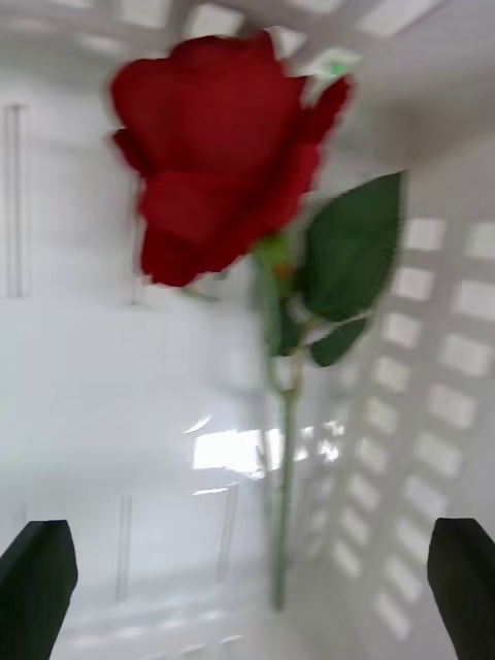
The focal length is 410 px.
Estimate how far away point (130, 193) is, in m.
0.177
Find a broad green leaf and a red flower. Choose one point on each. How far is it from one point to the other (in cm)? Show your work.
Broad green leaf: pixel (351, 251), depth ≈ 19.3 cm
Red flower: pixel (219, 150), depth ≈ 12.4 cm
Gap across the image ≈ 6.2 cm
Depth gap = 19.3 - 12.4 = 6.9 cm
Distance = sqrt(gap across the image^2 + depth gap^2) = sqrt(6.2^2 + 6.9^2) = 9.3 cm
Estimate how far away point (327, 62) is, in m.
0.161
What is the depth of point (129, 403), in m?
0.205
